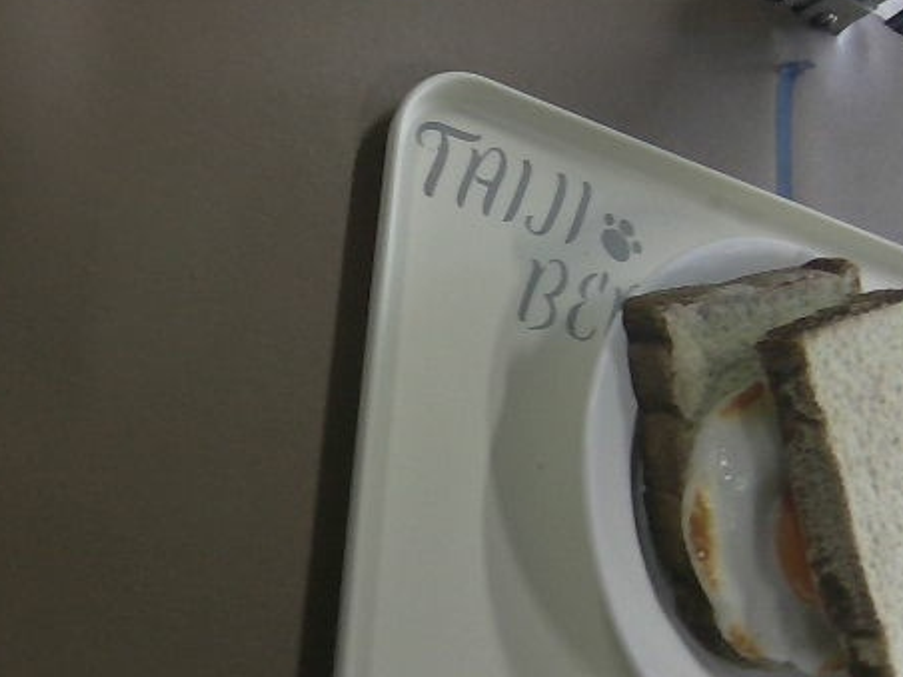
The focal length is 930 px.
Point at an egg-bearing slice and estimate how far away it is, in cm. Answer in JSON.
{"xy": [746, 542], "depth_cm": 31.8}
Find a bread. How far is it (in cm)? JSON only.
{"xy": [848, 368], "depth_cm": 31.6}
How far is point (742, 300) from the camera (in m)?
0.327
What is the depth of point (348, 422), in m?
0.300
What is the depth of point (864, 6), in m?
0.445
